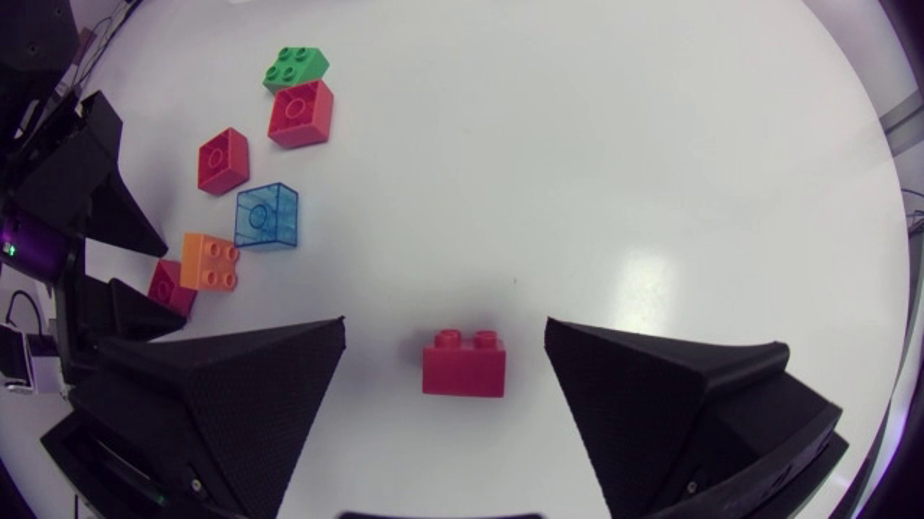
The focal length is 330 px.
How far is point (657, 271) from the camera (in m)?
0.142
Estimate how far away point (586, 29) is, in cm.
16.9
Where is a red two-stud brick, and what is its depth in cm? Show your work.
Location: (465, 362)
Endpoints: (421, 361), (504, 364)
Size in pixels = sqrt((504 - 421)^2 + (364 - 361)^2) = 83 px
Physical size: about 3.1 cm
Depth = focal length * physical size / size in pixels = 330 * 3.1 / 83 = 12.3 cm
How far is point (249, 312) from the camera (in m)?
0.166
